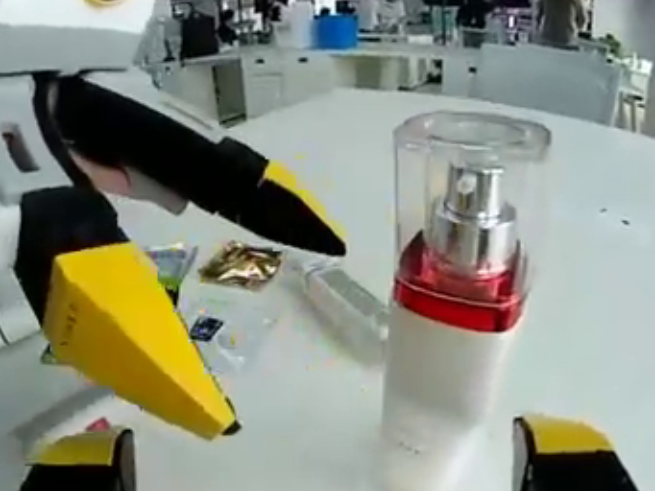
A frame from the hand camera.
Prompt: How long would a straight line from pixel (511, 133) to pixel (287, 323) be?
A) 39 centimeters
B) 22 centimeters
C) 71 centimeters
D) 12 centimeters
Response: B

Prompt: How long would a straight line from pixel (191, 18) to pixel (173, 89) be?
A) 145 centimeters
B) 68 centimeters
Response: B

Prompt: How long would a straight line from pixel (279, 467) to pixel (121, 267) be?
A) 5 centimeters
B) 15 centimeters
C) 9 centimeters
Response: B

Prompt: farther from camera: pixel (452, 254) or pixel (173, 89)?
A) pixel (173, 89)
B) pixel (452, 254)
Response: A

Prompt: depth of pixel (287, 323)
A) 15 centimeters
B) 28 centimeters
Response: B

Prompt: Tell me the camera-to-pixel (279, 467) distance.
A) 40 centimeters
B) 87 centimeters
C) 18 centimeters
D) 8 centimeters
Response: C

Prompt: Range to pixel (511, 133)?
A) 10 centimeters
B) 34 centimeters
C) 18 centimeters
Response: A

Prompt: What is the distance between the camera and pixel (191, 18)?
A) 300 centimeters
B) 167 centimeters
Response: A

